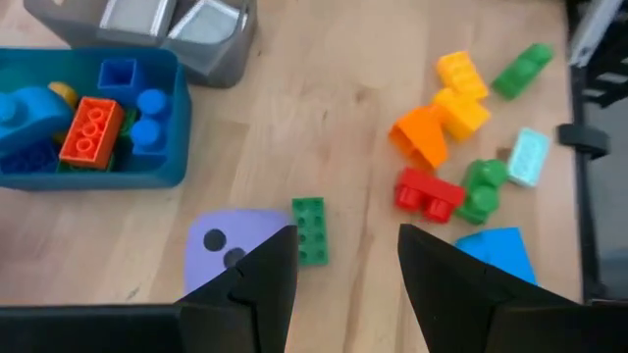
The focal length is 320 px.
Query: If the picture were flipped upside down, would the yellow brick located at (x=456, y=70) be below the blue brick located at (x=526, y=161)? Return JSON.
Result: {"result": "yes"}
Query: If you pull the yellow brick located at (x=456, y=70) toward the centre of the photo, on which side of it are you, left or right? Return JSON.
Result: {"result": "left"}
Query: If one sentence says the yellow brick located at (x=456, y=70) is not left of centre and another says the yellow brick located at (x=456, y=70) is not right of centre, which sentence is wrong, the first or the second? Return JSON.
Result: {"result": "the second"}
